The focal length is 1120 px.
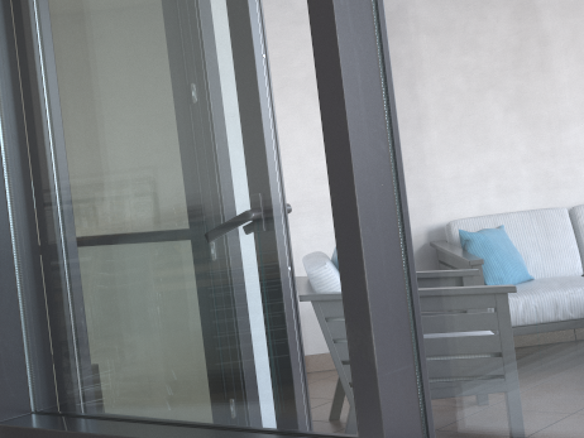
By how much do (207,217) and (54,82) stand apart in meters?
0.61

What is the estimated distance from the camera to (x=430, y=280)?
216 centimetres

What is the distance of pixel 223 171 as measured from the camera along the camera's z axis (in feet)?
8.08

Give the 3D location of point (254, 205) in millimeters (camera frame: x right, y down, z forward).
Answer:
(-81, -30, 2414)

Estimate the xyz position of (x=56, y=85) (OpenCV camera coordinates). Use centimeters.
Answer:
(-60, -34, 279)

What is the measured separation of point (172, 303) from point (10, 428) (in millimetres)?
606

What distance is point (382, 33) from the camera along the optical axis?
2.17m

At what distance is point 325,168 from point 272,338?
0.40m

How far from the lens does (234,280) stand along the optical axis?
2472 mm

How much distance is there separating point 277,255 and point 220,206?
0.61 ft

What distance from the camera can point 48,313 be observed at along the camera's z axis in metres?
2.89

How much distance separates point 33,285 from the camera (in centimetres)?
292

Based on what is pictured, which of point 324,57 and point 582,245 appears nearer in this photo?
point 582,245

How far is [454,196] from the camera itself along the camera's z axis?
2.11m

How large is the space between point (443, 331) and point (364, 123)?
1.37 feet

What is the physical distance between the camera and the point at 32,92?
2854 millimetres

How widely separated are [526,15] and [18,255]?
1560mm

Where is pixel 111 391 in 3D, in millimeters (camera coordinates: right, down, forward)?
(-447, 430, 2763)

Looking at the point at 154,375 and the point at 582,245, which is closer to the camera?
the point at 582,245

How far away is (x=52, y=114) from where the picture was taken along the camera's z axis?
9.22ft

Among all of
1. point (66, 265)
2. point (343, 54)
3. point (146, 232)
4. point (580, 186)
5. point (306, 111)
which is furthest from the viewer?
point (66, 265)

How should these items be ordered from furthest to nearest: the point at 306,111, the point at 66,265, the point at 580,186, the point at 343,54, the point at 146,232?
the point at 66,265
the point at 146,232
the point at 306,111
the point at 343,54
the point at 580,186

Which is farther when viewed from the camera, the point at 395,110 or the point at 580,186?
the point at 395,110
